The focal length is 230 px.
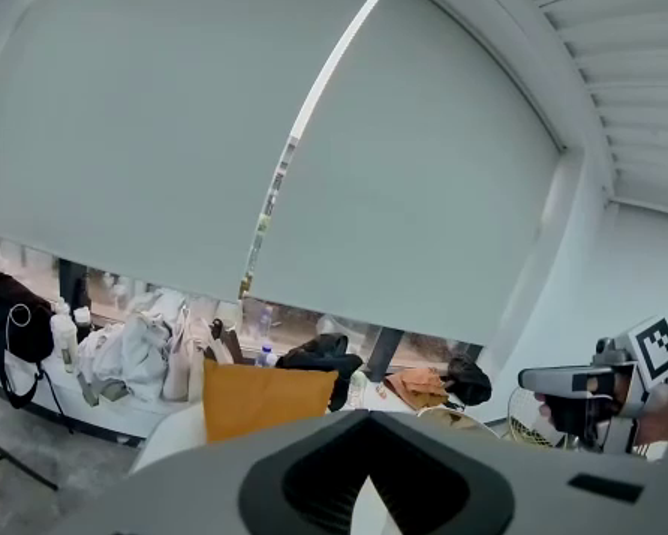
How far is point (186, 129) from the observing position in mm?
728

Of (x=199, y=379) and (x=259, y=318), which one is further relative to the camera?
(x=259, y=318)

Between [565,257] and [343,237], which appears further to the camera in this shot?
[565,257]

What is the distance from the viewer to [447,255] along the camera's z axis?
1.163m

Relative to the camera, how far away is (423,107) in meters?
0.949

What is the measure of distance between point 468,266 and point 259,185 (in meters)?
1.179

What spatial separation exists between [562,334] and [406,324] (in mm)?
1634

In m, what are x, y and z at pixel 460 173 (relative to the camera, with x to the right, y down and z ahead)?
(0.653, -0.530, 1.082)

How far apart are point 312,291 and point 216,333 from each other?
421 mm

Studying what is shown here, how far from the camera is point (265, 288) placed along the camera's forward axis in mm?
927

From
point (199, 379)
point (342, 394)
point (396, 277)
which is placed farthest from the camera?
point (396, 277)

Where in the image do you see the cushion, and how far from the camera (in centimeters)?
[262,399], 54.7 centimeters

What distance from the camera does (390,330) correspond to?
1.230 meters

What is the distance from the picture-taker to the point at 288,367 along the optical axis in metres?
0.898

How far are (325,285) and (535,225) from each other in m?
1.690

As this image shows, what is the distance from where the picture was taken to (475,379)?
3.989 feet

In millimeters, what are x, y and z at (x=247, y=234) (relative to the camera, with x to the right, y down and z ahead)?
(-328, -130, 867)

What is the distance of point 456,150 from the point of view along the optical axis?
104.6 centimetres
